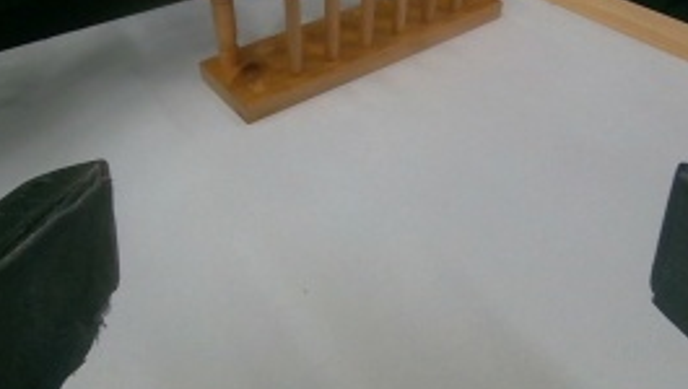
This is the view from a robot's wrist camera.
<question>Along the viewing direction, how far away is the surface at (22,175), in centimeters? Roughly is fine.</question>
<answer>33 cm</answer>
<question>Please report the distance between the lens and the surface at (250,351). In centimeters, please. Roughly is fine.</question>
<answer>25 cm</answer>
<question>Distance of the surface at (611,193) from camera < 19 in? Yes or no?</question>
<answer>yes</answer>
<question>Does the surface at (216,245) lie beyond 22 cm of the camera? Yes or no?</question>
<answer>yes</answer>
